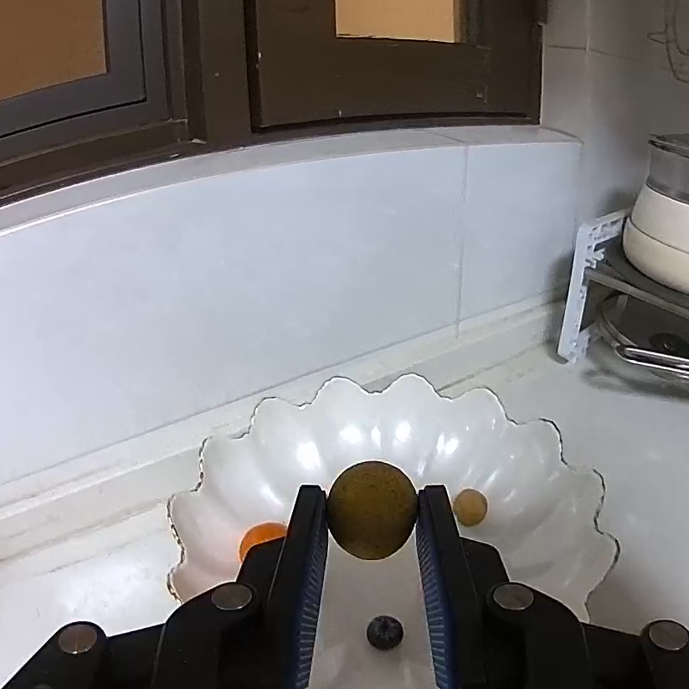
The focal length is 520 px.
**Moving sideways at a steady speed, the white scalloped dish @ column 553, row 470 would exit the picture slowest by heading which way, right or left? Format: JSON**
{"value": "left"}

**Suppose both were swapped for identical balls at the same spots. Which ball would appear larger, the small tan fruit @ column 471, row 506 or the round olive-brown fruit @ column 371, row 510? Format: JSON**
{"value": "the round olive-brown fruit"}

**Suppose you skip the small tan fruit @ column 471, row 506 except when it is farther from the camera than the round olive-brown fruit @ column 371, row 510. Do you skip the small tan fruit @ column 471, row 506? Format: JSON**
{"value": "no"}

